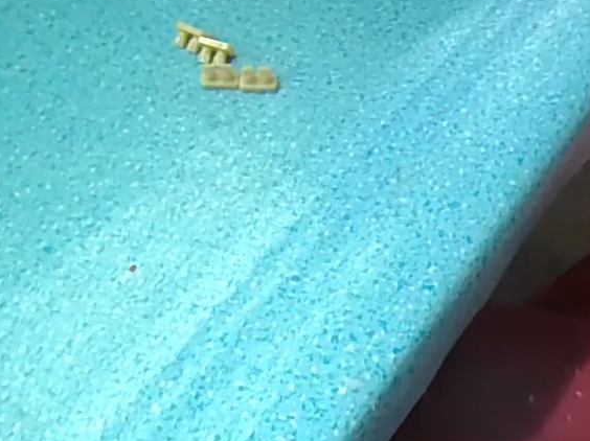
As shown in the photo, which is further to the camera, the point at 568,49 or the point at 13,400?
the point at 568,49

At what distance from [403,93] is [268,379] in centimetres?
14.4

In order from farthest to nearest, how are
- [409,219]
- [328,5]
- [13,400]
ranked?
[328,5] → [409,219] → [13,400]

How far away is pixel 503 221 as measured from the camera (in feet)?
0.786

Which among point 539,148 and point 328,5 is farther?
point 328,5

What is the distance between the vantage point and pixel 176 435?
200 mm

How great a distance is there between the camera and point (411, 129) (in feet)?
0.857

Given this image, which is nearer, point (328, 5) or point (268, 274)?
point (268, 274)

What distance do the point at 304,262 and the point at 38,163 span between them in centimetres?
12.4

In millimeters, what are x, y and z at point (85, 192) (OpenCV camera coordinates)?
(-88, -12, 250)

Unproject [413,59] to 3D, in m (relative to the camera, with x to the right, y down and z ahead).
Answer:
(0.057, -0.077, 0.281)

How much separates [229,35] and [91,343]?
16.1cm

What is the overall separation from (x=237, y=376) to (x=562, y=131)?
0.177 metres

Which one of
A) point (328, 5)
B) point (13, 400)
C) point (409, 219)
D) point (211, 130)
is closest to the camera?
point (13, 400)

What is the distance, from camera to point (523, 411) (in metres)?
0.321

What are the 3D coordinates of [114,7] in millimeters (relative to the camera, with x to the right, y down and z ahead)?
(-91, -108, 302)

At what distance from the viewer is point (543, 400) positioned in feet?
1.063

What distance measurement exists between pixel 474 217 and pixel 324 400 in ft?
0.313

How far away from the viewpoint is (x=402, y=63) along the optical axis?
0.922 ft

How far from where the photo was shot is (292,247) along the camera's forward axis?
0.234 metres

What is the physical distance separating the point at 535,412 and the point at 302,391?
17.9cm

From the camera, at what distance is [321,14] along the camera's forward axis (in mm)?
299

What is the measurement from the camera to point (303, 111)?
26.7 cm
